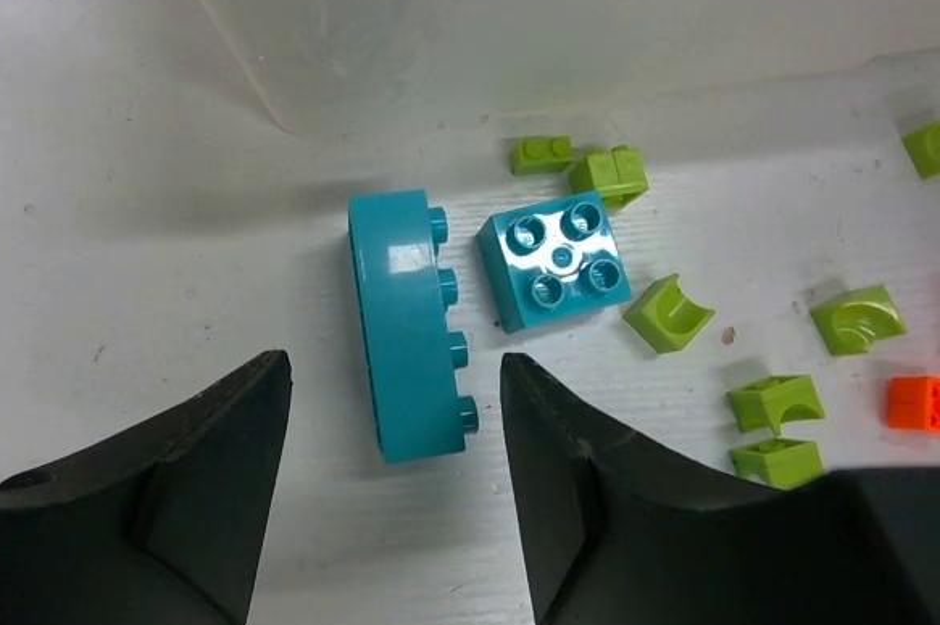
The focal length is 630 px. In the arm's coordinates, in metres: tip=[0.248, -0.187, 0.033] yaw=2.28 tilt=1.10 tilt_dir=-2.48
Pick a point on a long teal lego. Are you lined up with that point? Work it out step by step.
Long teal lego: at (403, 292)
Spot straight below the gripper: (403, 366)
Offset right in the image ≈ 0.000 m
Offset up in the image ≈ 0.017 m
Image right, in the arm's axes = (cos(yaw), sin(yaw)) = (cos(2.28), sin(2.28)) = (-0.651, 0.759)
Image up, in the arm's axes = (-sin(yaw), cos(yaw)) = (-0.759, -0.651)
Move = offset right × image right + offset up × image up = 0.000 × (-0.651, 0.759) + 0.017 × (-0.759, -0.651) = (-0.013, -0.011) m
Goal = tip + move = (0.248, -0.187) + (-0.013, -0.011) = (0.235, -0.198) m
Length of the move = √((-0.013)² + (-0.011)²) = 0.017 m
Lined up (within 0.02 m)? 0.017 < 0.02, so yes
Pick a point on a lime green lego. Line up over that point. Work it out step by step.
Lime green lego: at (666, 319)
Spot straight below the gripper: (403, 366)
Offset right in the image ≈ 0.075 m
Offset up in the image ≈ 0.015 m
Image right, in the arm's axes = (cos(yaw), sin(yaw)) = (cos(2.28), sin(2.28)) = (-0.651, 0.759)
Image up, in the arm's axes = (-sin(yaw), cos(yaw)) = (-0.759, -0.651)
Move = offset right × image right + offset up × image up = 0.075 × (-0.651, 0.759) + 0.015 × (-0.759, -0.651) = (-0.060, 0.047) m
Goal = tip + move = (0.248, -0.187) + (-0.060, 0.047) = (0.188, -0.140) m
Length of the move = √((-0.060)² + 0.047²) = 0.076 m
Already lined up (within 0.02 m)? 0.076 ≥ 0.02, so no
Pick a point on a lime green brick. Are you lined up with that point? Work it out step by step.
Lime green brick: at (769, 401)
Spot straight below the gripper: (403, 366)
Offset right in the image ≈ 0.101 m
Offset up in the image ≈ -0.009 m
Image right, in the arm's axes = (cos(yaw), sin(yaw)) = (cos(2.28), sin(2.28)) = (-0.651, 0.759)
Image up, in the arm's axes = (-sin(yaw), cos(yaw)) = (-0.759, -0.651)
Move = offset right × image right + offset up × image up = 0.101 × (-0.651, 0.759) + (-0.009) × (-0.759, -0.651) = (-0.059, 0.083) m
Goal = tip + move = (0.248, -0.187) + (-0.059, 0.083) = (0.189, -0.104) m
Length of the move = √((-0.059)² + 0.083²) = 0.102 m
Lined up (within 0.02 m)? 0.102 ≥ 0.02, so no
